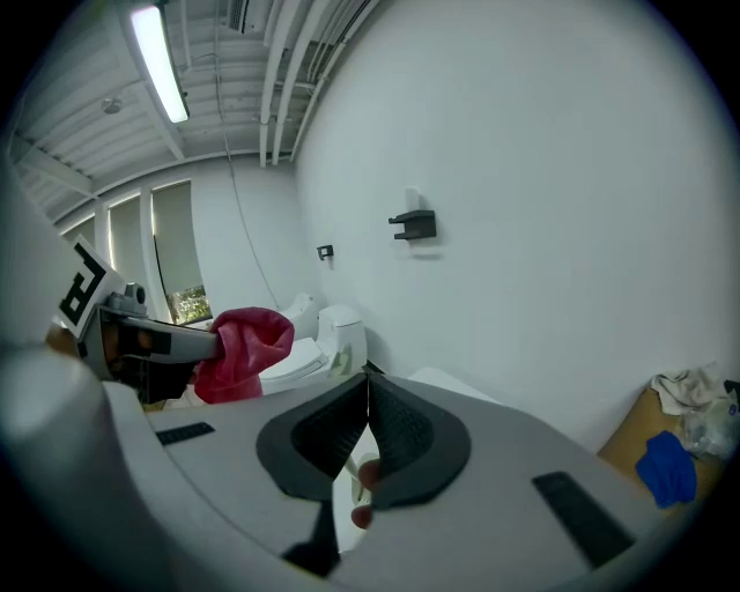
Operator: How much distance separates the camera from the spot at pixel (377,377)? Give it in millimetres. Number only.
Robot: 102
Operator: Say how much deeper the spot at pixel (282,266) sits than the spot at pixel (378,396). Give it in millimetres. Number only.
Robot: 2204
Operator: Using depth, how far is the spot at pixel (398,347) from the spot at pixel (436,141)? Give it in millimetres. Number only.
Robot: 1010
